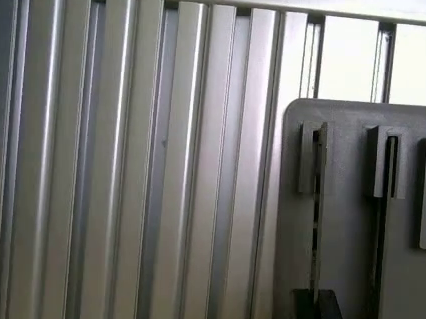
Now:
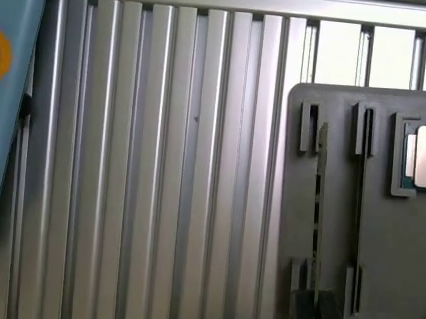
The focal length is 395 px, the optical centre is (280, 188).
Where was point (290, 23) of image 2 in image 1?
[286, 19]
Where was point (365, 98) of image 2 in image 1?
[385, 119]
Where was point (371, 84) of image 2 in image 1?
[392, 99]
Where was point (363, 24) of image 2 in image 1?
[381, 21]
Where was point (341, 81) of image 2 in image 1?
[353, 95]
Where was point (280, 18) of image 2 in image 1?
[273, 13]
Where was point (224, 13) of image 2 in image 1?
[199, 6]
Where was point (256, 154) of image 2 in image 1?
[241, 190]
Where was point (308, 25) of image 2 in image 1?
[309, 22]
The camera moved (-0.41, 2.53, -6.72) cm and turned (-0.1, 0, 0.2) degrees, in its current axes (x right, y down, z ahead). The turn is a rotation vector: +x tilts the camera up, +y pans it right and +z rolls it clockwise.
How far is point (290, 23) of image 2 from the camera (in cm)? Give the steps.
Match in image 1: (286, 19)
Lens distortion: small
With the camera's turn undone = (286, 19) rotated by (0.1, 0, -0.2) degrees = (285, 18)
Disparity in x = 285 - 290 = -5 px, too small to triangulate
Estimated depth ≈ 28.2 cm
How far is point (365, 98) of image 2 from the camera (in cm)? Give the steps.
Match in image 1: (385, 119)
Lens distortion: small
With the camera's turn undone = (385, 119) rotated by (0.1, 0, -0.2) degrees = (385, 118)
Disparity in x = 385 - 365 = 20 px
Pixels from centre = 385 - 280 = 105 px
Depth = (focal length * move right - pixels from centre * move ahead) / disparity = (395 * (-0.41) - 105 * (-6.72)) / 20 = (-161.95 - (-705.6)) / 20 = 543.65 / 20 = 27.2 cm
